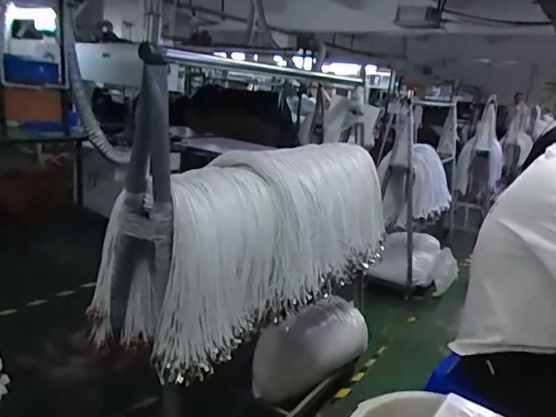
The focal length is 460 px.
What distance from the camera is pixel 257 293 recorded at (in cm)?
122.3

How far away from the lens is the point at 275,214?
4.012 ft

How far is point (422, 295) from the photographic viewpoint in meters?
2.666

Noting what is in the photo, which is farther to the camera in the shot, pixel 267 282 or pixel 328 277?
pixel 328 277

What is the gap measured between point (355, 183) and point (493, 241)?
20.38 inches

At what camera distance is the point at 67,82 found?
2607 mm

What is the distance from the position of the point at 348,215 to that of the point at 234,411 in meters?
0.742

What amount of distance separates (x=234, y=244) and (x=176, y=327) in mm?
233

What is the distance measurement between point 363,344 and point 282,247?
0.829m

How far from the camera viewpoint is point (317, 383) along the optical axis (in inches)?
69.05

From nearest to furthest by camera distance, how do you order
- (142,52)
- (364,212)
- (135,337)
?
(142,52) < (135,337) < (364,212)

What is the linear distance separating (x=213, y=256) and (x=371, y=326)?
4.877 feet

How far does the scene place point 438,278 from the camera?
2.685m

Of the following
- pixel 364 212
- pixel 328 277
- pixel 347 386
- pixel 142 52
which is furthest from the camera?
pixel 347 386

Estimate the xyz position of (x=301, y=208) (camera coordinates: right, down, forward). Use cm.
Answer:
(6.6, -0.1, 127.0)

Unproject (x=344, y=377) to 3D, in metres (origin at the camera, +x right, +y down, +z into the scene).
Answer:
(0.275, 0.696, 1.901)

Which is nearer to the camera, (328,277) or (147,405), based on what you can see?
(328,277)

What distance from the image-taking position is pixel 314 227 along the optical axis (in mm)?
1293

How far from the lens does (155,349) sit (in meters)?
1.065

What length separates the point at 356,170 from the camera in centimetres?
154.1

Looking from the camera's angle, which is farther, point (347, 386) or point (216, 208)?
point (347, 386)

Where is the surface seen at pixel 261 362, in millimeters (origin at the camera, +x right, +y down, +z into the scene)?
(-61, 581, 1737)

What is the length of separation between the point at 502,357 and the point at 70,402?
1.395 metres
